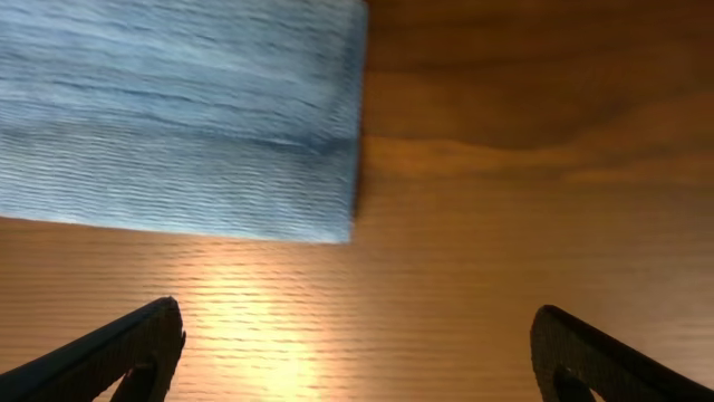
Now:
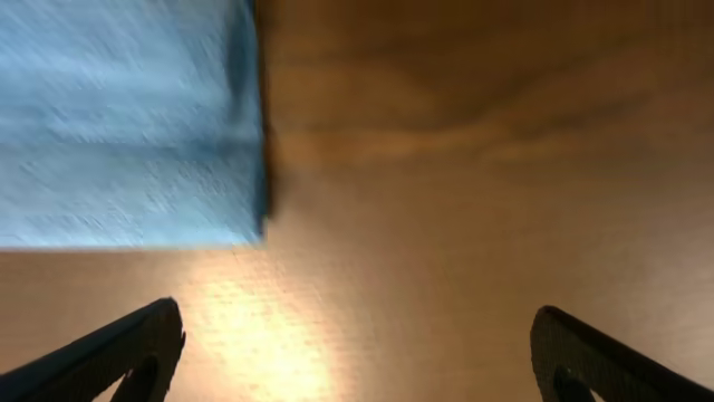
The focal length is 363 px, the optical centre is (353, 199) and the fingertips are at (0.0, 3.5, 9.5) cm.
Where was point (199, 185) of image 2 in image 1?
[297, 180]
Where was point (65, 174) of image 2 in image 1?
[165, 160]
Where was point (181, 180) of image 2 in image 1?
[279, 173]
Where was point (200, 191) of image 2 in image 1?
[298, 186]
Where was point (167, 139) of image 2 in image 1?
[269, 133]
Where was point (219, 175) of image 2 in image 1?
[318, 172]
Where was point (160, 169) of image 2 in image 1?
[259, 161]
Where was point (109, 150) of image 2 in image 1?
[210, 139]
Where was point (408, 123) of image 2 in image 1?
[497, 139]
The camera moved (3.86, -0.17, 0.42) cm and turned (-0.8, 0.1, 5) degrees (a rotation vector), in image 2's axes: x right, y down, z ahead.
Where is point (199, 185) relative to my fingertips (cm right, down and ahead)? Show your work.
Match in image 1: (297, 180)
Lens distortion: small
Corrected for the turn = (297, 180) rotated by (0.8, -0.1, -5) degrees = (295, 180)
Disparity in x = 295 - 199 = 96 px
Pixels from centre = 295 - 353 = -58 px
Depth = (focal length · move right - pixels from centre · move ahead) / disparity = (363 · 3.86 - (-58) · 0.42) / 96 = (1401.18 - (-24.36)) / 96 = 1425.54 / 96 = 14.8 cm
Right of the camera = (x - centre x) · depth / focal length = (199 - 353) · 14.8 / 363 = -6.3 cm
Down from the camera = (y - centre y) · depth / focal length = (185 - 199) · 14.8 / 363 = -0.6 cm
From the fingertips = (right, down, depth) - fingertips = (-6.3, -0.6, 14.8) - (0.0, 3.5, 9.5) = (-6.3, -4.1, 5.3) cm
Between the fingers? no
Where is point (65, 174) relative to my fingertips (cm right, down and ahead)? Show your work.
Match in image 1: (165, 160)
Lens distortion: small
Corrected for the turn = (165, 160) rotated by (0.8, -0.1, -5) degrees = (161, 171)
Disparity in x = 161 - 65 = 96 px
Pixels from centre = 161 - 353 = -192 px
Depth = (focal length · move right - pixels from centre · move ahead) / disparity = (363 · 3.86 - (-192) · 0.42) / 96 = (1401.18 - (-80.64)) / 96 = 1481.82 / 96 = 15.4 cm
Right of the camera ≈ -12.4 cm
Down from the camera ≈ -1.1 cm
From the fingertips = (right, down, depth) - fingertips = (-12.4, -1.1, 15.4) - (0.0, 3.5, 9.5) = (-12.4, -4.6, 5.9) cm
Between the fingers? no
